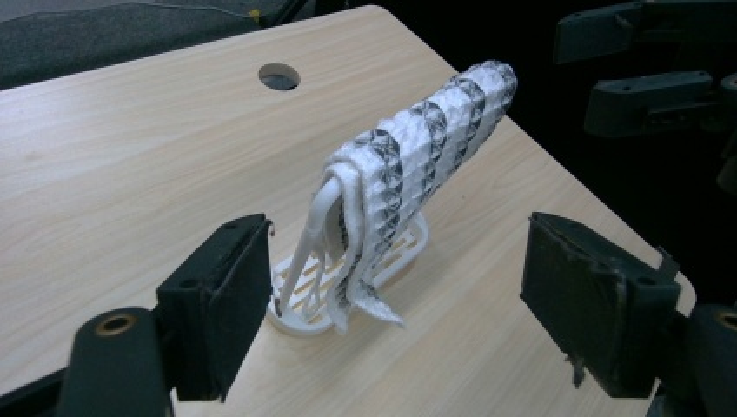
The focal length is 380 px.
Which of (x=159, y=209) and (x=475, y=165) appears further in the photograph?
(x=475, y=165)

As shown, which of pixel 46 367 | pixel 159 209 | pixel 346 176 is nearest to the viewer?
pixel 346 176

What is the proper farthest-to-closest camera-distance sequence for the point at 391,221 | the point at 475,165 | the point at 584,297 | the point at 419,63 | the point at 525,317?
the point at 419,63 → the point at 475,165 → the point at 525,317 → the point at 391,221 → the point at 584,297

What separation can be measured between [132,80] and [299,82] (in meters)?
0.177

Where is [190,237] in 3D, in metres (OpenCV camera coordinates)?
(-0.151, 0.024, 0.319)

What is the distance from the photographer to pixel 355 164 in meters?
0.153

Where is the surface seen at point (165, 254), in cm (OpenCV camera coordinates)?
(-16.5, 3.7, 30.6)

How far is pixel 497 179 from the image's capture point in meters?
0.461

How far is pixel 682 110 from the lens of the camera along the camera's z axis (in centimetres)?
14.9

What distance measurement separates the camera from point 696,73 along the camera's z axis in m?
0.147

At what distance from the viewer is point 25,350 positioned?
24.8 centimetres

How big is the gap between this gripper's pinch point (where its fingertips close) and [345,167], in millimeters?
50

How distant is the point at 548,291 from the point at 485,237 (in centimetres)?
33.5

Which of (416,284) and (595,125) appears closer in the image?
(595,125)

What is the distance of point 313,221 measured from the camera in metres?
0.161

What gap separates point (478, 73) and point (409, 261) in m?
0.177

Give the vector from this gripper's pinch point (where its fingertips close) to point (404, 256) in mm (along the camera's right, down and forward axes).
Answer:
(22, 35, 225)

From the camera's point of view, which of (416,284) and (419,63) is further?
(419,63)

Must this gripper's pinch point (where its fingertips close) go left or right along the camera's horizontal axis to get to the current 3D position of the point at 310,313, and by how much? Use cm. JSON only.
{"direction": "left", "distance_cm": 5.5}

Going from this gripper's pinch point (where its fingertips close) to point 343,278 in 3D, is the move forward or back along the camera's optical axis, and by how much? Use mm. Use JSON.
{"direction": "forward", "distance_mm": 79}

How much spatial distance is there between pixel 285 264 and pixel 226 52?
0.288m

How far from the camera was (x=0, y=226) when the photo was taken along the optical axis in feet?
0.927

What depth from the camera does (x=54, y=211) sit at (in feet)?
0.982

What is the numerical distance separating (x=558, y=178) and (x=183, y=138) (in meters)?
0.452

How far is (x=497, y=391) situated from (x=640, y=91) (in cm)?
26.9

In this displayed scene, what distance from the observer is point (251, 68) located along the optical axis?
446 millimetres

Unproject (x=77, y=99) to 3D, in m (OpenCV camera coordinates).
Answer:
(-0.279, -0.105, 0.359)
